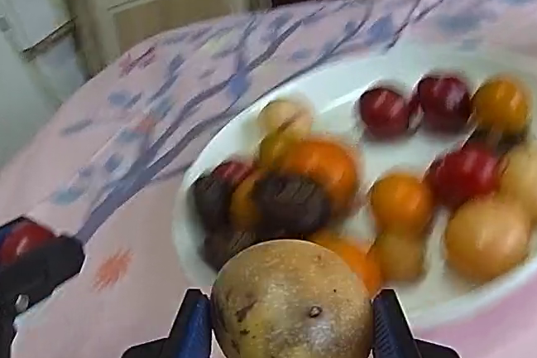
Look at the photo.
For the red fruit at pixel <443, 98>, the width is 0.037 metres.
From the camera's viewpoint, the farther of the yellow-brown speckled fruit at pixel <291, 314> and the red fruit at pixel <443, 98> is the red fruit.
